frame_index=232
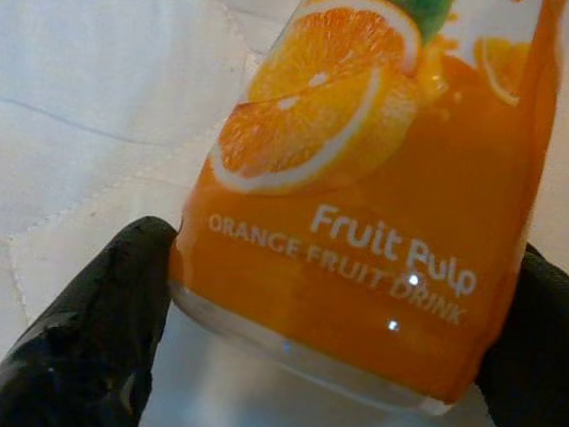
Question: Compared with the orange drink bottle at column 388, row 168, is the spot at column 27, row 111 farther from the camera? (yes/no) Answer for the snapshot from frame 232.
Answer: Yes

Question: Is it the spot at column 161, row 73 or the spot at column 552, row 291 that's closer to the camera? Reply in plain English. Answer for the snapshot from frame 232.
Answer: Checking the spot at column 161, row 73 against the spot at column 552, row 291, the one with less depth is the spot at column 552, row 291.

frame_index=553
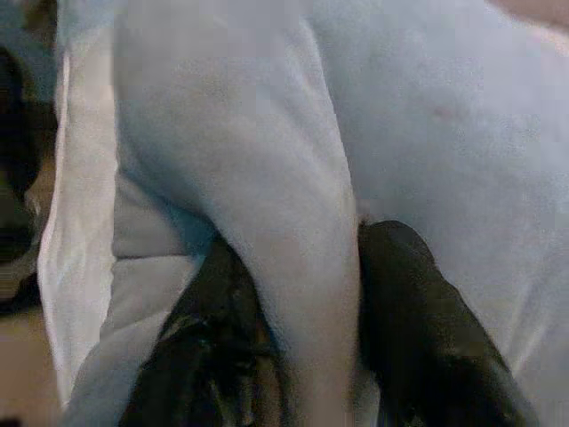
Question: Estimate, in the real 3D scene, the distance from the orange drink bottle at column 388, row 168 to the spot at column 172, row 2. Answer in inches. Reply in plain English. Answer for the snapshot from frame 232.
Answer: Between the orange drink bottle at column 388, row 168 and the spot at column 172, row 2, the distance is 3.8 inches.

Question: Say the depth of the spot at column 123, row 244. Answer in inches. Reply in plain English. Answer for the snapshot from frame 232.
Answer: The distance from the camera to the spot at column 123, row 244 comes out to 3.2 inches.

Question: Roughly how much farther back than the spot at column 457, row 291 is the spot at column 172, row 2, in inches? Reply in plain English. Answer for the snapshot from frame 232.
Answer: Measured from the camera, the spot at column 172, row 2 sits behind the spot at column 457, row 291 by 2.4 inches.

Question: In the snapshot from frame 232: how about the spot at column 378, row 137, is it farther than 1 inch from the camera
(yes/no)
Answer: Yes

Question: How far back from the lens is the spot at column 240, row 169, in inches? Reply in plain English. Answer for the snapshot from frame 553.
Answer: Seen from the camera, the spot at column 240, row 169 lies at a depth of 3.1 inches.

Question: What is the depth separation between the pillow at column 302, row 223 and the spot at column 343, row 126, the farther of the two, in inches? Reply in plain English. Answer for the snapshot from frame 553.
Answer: Behind the pillow at column 302, row 223, at a greater camera distance, sits the spot at column 343, row 126, by 1.1 inches.

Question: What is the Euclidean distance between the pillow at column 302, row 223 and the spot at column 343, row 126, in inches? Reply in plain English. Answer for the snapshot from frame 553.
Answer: The distance separating the pillow at column 302, row 223 and the spot at column 343, row 126 is roughly 1.6 inches.

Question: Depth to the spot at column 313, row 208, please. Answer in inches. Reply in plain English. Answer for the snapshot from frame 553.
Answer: The spot at column 313, row 208 has a depth from the camera of 2.9 inches.

